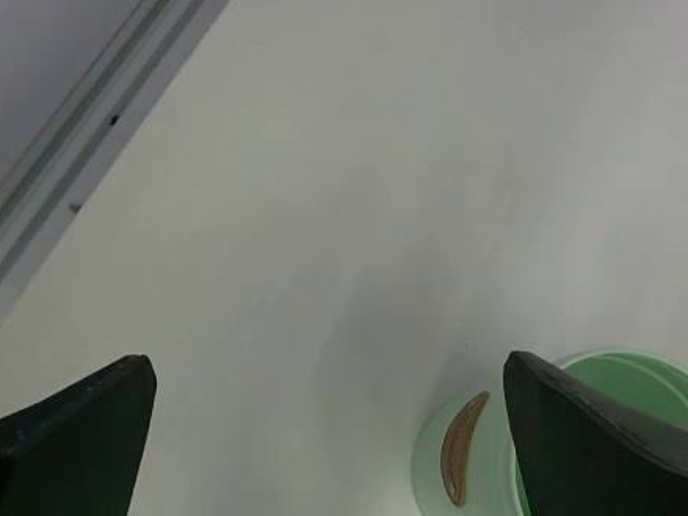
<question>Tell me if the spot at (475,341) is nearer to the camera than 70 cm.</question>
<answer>Yes</answer>
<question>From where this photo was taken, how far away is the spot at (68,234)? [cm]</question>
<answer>The spot at (68,234) sits about 39.4 cm away.</answer>
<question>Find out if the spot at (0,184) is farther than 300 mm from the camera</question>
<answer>Yes</answer>
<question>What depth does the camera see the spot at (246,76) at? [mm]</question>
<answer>451 mm, roughly.</answer>
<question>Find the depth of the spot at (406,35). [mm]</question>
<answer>The depth is 481 mm.</answer>
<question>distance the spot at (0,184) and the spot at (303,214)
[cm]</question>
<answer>Close to 22.2 cm.</answer>
